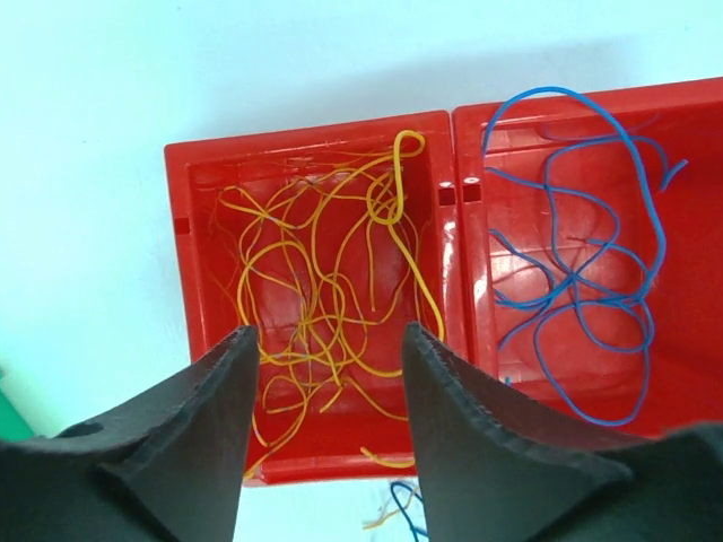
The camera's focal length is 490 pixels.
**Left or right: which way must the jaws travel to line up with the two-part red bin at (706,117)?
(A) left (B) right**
(B) right

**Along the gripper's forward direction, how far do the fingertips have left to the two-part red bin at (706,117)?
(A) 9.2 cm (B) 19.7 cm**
(A) 9.2 cm

